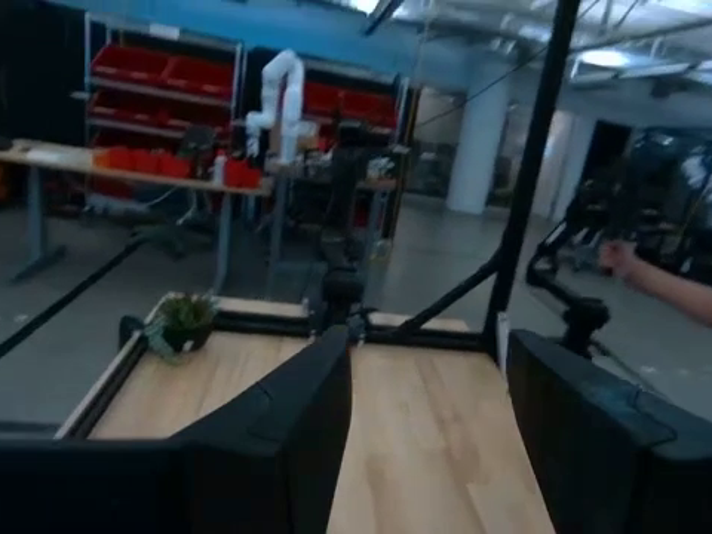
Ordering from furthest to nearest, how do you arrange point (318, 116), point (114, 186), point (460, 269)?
point (460, 269) > point (318, 116) > point (114, 186)

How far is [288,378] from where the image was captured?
78 mm

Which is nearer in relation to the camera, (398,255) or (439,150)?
(398,255)

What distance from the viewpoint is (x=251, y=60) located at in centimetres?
426.0

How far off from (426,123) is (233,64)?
90.28 inches

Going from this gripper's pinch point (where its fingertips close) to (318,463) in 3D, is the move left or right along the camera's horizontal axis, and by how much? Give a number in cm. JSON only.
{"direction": "left", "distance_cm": 2.5}

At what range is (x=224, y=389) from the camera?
836 millimetres

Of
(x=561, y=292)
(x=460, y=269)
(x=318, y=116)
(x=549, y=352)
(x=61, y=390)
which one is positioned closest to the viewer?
(x=549, y=352)

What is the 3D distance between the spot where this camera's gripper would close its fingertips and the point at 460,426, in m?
0.778

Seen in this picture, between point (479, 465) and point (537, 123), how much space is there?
67.2cm

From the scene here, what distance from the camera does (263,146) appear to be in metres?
2.940

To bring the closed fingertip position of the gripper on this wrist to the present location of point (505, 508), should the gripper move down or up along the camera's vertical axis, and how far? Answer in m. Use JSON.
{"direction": "down", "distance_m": 0.317}

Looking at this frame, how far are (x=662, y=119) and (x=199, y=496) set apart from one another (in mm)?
6531

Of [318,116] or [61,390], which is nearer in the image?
[61,390]

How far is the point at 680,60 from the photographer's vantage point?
4.699 meters

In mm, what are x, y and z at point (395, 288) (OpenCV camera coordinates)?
(342, 184, 4087)

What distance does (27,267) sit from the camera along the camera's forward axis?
3.293 metres

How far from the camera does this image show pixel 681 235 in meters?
4.888

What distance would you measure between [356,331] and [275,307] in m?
0.223

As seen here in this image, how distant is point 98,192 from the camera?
4.050 meters

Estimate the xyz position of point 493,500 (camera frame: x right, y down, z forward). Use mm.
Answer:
(194, 331, 659)

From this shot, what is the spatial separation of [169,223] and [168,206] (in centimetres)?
21.9

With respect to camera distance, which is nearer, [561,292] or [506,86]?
[561,292]

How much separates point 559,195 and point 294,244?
3.494 meters

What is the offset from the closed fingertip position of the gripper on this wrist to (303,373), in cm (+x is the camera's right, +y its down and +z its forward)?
(-2.8, -0.3, -2.8)

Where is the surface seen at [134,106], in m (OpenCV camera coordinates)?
(-1.876, -1.369, 4.248)

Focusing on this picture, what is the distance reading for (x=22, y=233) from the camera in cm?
398.1
